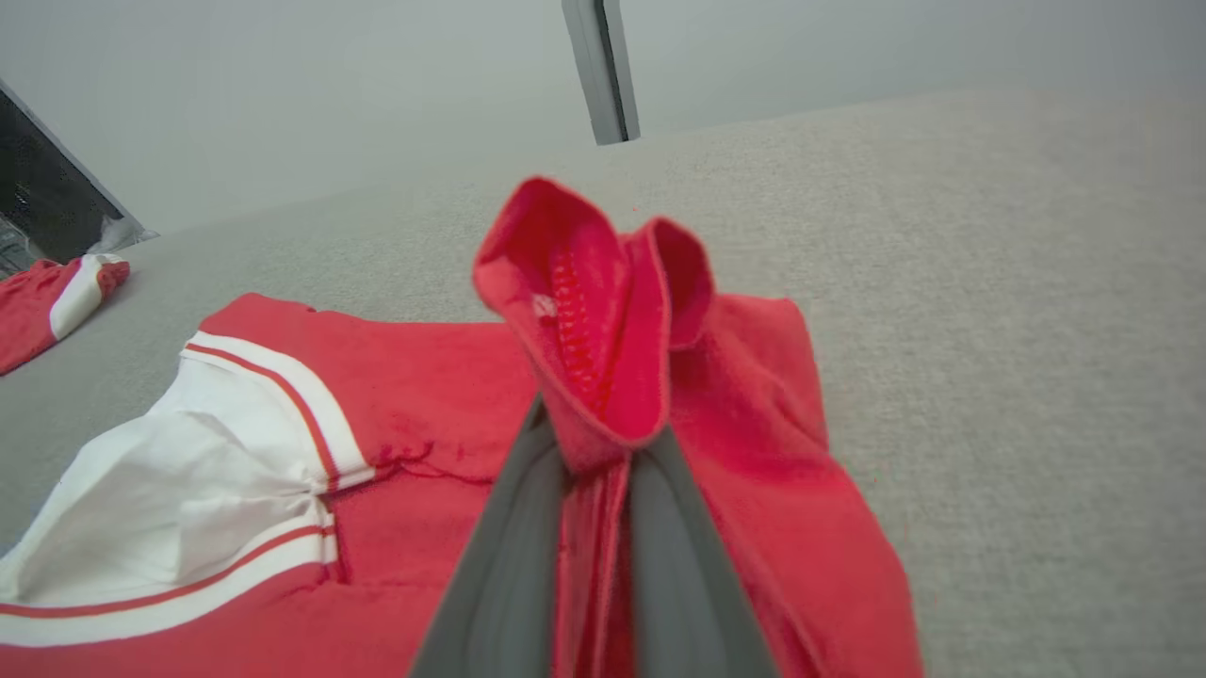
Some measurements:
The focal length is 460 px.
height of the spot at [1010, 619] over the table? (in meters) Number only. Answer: 0.000
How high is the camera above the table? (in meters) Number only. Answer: 0.137
